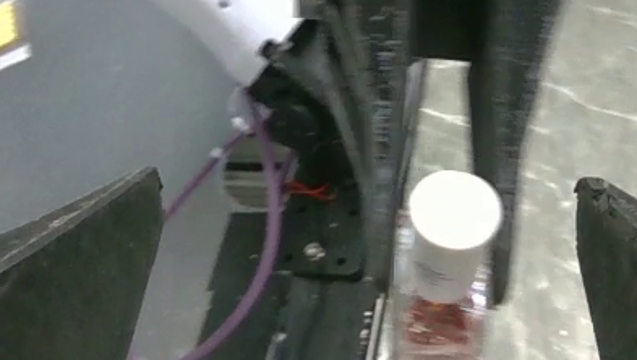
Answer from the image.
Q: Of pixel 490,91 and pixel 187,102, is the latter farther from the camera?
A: yes
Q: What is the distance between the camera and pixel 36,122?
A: 0.693 metres
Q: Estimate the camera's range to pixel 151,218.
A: 0.148 metres
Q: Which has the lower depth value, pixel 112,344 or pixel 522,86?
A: pixel 112,344
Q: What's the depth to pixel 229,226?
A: 0.555 metres
